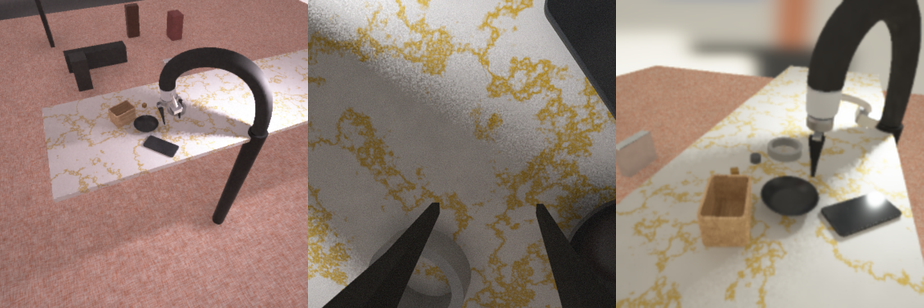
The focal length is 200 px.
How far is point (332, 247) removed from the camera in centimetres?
26.4

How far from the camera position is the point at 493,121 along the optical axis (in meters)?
0.16

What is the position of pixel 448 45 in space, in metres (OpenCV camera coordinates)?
(-0.008, -0.085, 0.163)

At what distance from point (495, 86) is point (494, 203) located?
0.335ft

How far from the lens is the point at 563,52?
0.440ft

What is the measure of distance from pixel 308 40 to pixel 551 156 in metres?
0.23

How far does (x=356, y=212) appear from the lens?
23.8cm

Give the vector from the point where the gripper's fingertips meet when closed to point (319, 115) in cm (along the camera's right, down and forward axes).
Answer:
(-15.4, -8.0, 6.4)

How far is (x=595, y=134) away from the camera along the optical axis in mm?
138

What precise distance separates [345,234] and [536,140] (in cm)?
23.3

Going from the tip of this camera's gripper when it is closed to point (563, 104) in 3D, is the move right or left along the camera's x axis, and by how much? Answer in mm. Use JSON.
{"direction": "right", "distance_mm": 57}

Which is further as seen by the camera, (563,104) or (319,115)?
(319,115)

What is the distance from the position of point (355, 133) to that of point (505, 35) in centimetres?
16.2

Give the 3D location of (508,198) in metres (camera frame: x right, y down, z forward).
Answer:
(0.045, 0.040, 0.176)

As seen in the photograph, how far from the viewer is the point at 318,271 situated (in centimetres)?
28.3

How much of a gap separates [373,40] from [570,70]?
0.16 metres

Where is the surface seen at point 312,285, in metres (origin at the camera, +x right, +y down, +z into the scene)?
(-0.181, 0.166, 0.293)

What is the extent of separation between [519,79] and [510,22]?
40 mm

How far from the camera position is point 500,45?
0.488 ft

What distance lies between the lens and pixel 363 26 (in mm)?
183

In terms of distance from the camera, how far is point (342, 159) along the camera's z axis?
0.23 m
